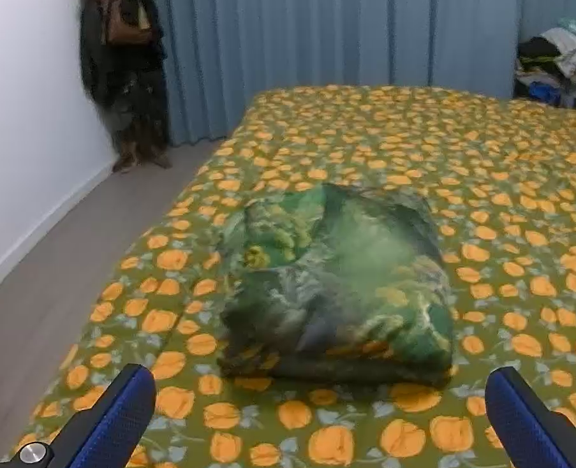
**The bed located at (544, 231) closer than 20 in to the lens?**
no

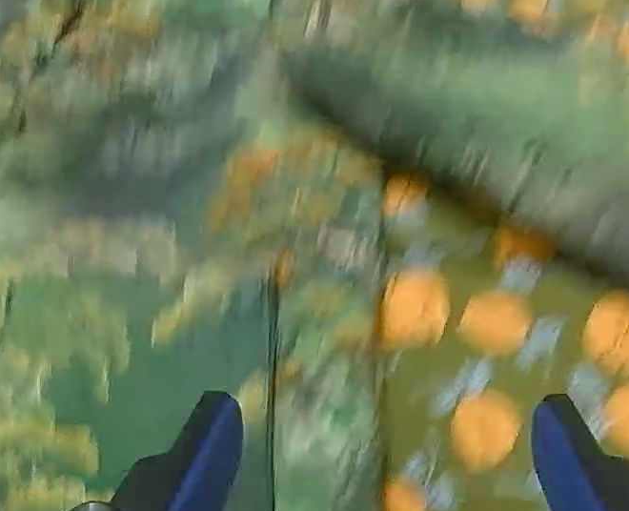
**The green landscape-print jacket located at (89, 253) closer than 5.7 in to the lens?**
no

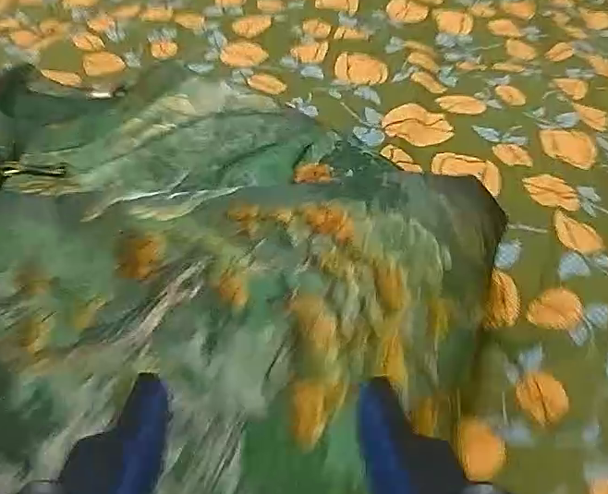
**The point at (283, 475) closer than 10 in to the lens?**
yes

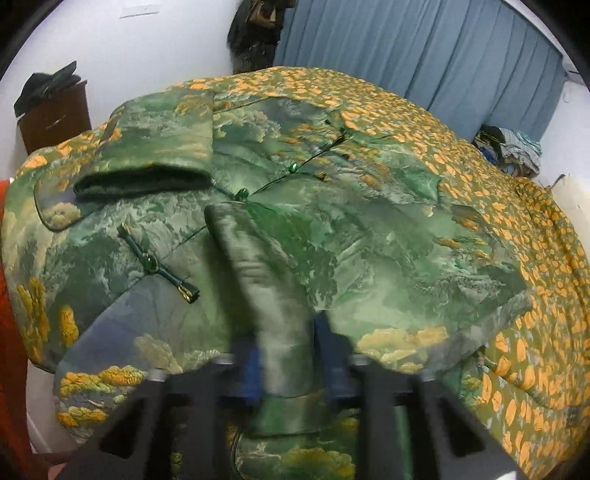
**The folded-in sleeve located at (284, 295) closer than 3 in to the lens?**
no

